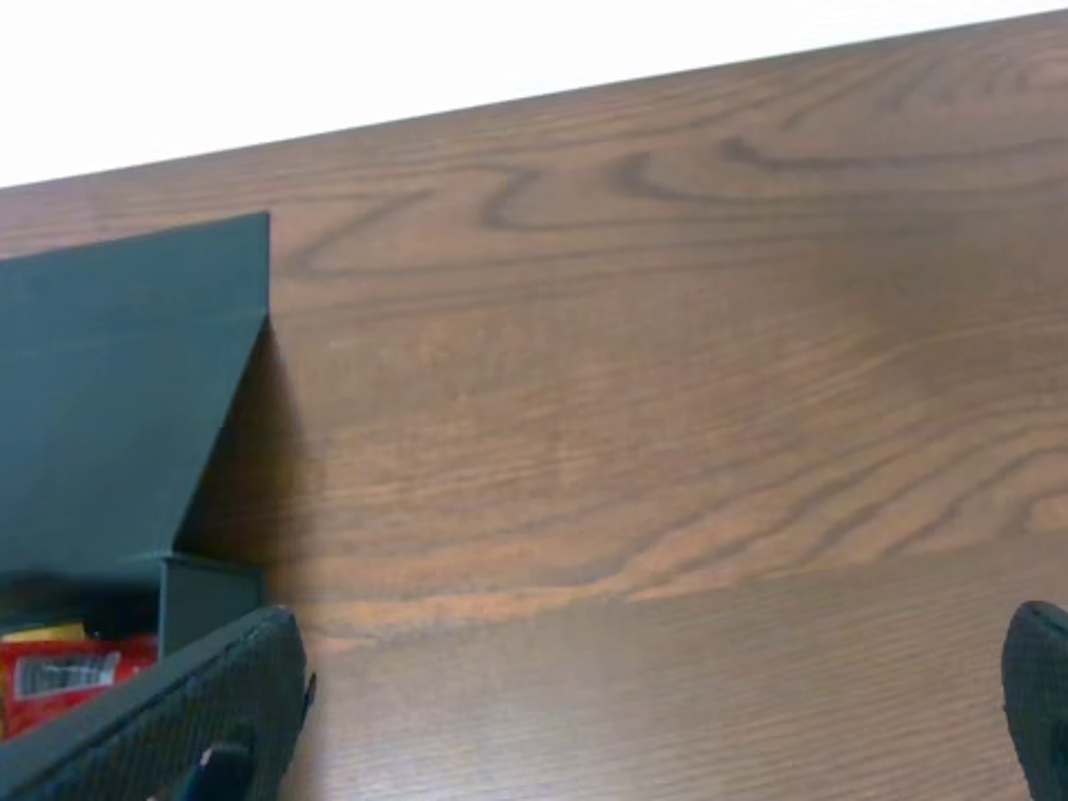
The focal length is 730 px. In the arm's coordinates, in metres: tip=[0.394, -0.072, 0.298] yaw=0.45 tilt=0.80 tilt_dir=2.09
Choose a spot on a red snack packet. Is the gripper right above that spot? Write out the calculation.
Red snack packet: at (58, 675)
Where the gripper would land: (681, 670)
Offset right in the image ≈ -0.308 m
Offset up in the image ≈ -0.007 m
Image right, in the arm's axes = (cos(yaw), sin(yaw)) = (cos(0.45), sin(0.45)) = (0.900, 0.435)
Image up, in the arm's axes = (-sin(yaw), cos(yaw)) = (-0.435, 0.900)
Move = offset right · image right + offset up · image up = -0.308 · (0.900, 0.435) + (-0.007) · (-0.435, 0.900) = (-0.274, -0.140) m
New position = tip + move = (0.394, -0.072) + (-0.274, -0.140) = (0.120, -0.212) m
Distance to move = √((-0.274)² + (-0.140)²) = 0.308 m
Lined up (within 0.02 m)? 0.308 ≥ 0.02, so no
